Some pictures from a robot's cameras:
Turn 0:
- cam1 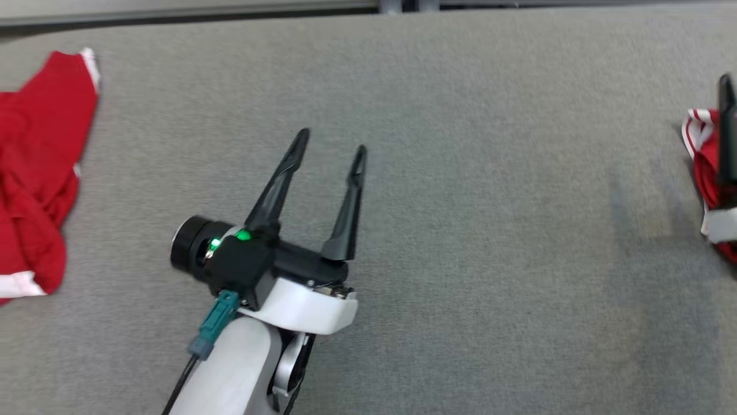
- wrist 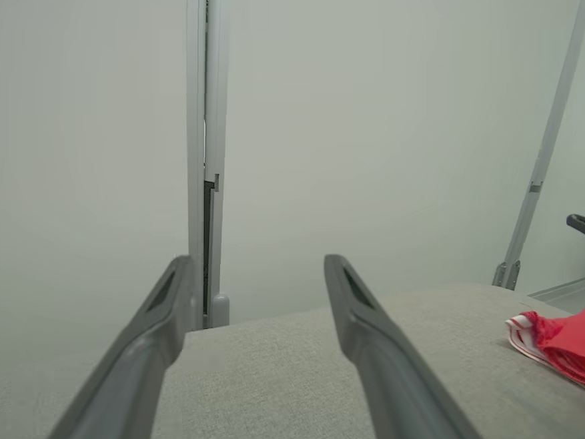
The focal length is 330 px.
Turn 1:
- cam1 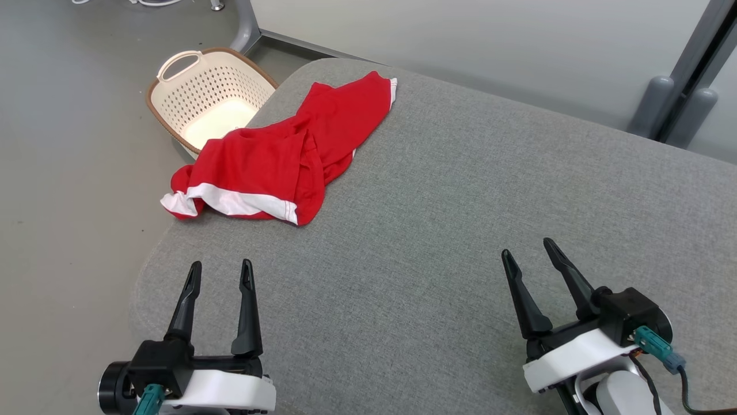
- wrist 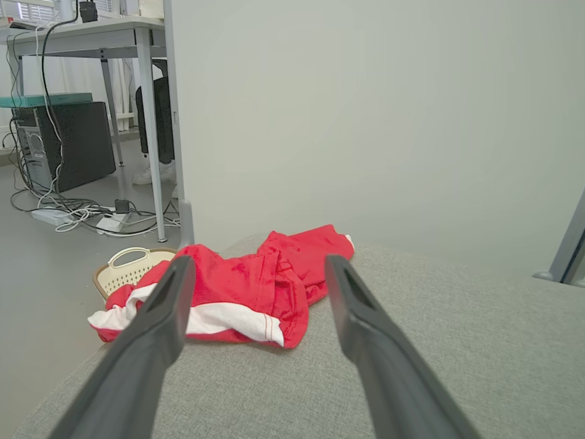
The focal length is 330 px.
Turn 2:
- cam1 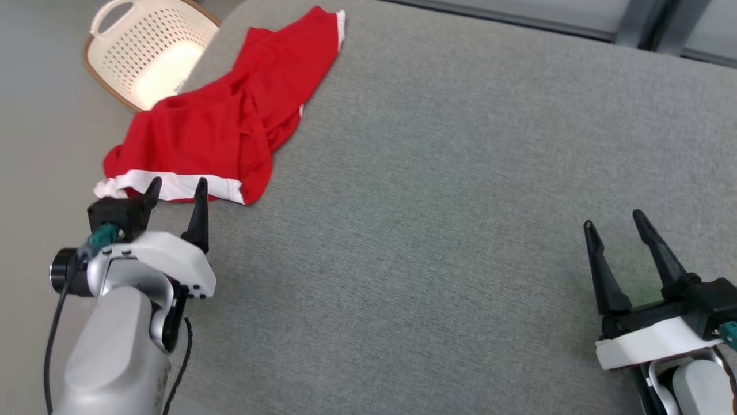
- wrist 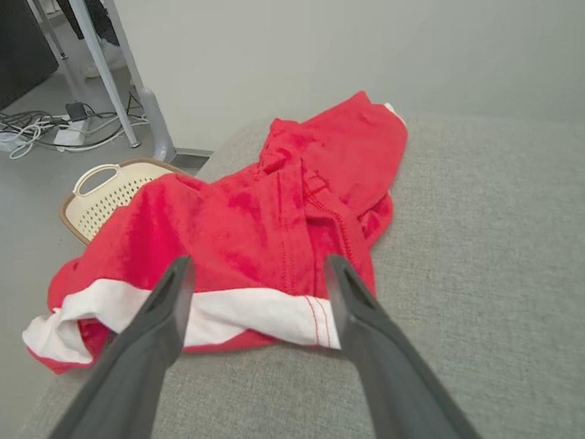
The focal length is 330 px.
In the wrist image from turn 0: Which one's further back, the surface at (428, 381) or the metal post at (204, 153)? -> metal post at (204, 153)
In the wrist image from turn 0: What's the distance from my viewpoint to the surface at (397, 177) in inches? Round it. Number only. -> 32
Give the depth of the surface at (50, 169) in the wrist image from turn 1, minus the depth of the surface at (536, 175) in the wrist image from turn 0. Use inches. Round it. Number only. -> 18
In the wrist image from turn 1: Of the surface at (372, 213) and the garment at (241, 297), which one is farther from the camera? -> surface at (372, 213)
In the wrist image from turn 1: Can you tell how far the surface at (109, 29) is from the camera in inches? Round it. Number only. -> 40
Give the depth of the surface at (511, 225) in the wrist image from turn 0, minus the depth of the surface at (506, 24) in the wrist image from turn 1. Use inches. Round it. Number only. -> 19
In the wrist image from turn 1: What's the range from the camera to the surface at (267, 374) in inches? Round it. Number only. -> 10
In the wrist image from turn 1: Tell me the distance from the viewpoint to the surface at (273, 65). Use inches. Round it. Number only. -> 31
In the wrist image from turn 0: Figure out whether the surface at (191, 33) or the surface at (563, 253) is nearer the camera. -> surface at (191, 33)
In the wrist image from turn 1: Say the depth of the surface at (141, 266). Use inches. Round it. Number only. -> 34
